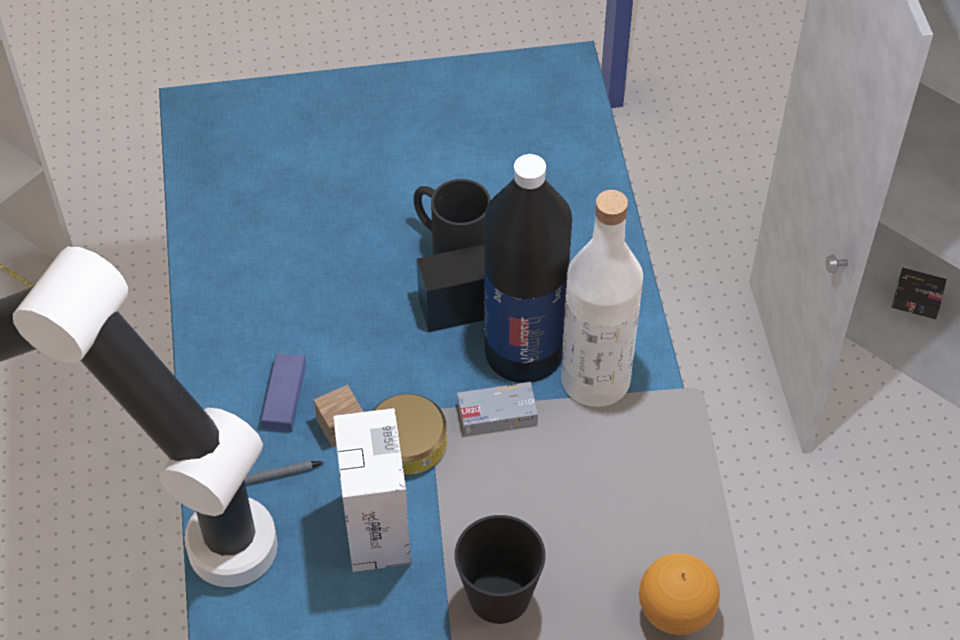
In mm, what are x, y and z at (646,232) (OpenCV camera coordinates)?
(301, -158, 3116)

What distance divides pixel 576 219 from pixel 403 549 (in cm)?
49.2

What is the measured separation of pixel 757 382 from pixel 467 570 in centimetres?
131.7

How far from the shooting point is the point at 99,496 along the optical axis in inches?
110.24

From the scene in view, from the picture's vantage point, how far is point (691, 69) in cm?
335.2

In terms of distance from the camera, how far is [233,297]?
6.415 feet

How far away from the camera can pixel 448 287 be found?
6.126 ft

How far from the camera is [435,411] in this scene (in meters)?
1.82

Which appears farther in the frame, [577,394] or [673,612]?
[577,394]

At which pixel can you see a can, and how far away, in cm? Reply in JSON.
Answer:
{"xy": [417, 430], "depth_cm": 180.7}

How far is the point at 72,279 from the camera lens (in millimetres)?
1478

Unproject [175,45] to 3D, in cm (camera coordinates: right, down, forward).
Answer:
(-60.0, -54.1, 339.4)

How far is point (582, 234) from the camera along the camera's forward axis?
2007 millimetres

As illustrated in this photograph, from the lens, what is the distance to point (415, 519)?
1.79m

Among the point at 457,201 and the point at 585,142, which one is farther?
the point at 585,142

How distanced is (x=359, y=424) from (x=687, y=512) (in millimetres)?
365

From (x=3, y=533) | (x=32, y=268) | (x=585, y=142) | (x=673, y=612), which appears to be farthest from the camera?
(x=32, y=268)

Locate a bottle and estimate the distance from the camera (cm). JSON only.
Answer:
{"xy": [602, 310], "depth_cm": 172.2}

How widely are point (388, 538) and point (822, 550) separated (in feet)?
4.01
